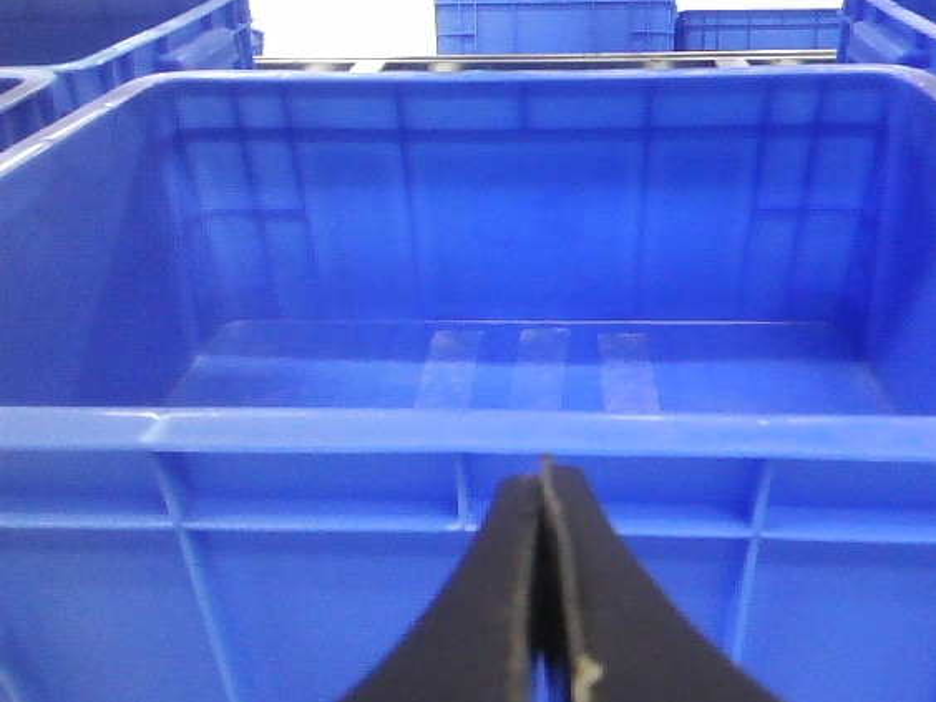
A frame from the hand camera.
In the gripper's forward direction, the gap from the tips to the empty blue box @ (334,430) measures 7 cm.
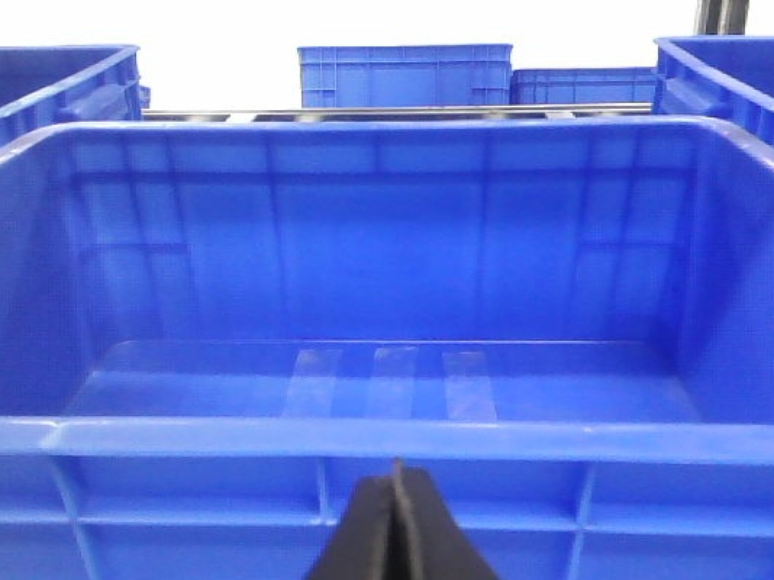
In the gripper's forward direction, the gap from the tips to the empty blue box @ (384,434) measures 6 cm.
